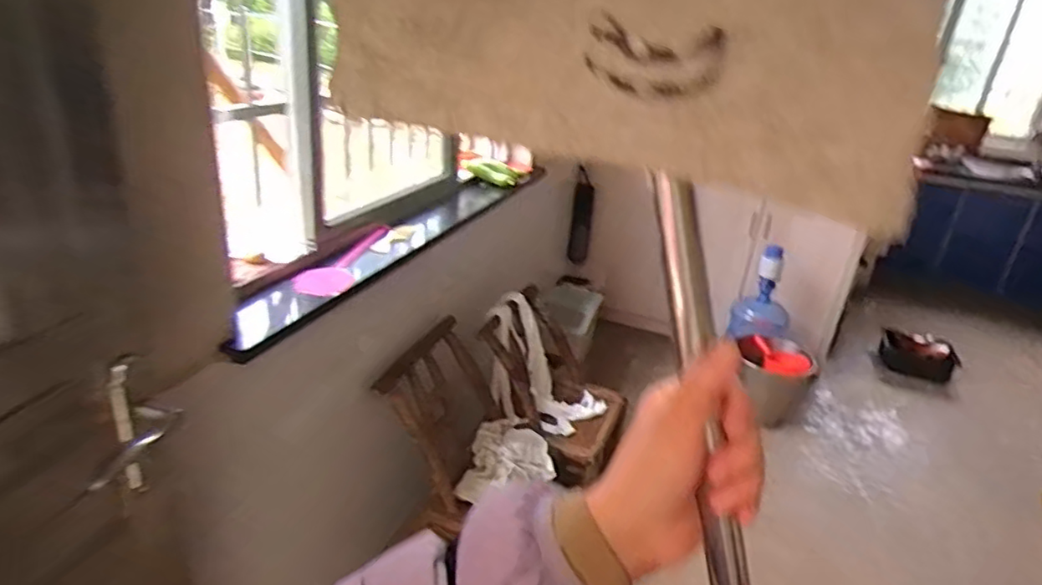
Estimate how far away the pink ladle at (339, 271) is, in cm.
141.4
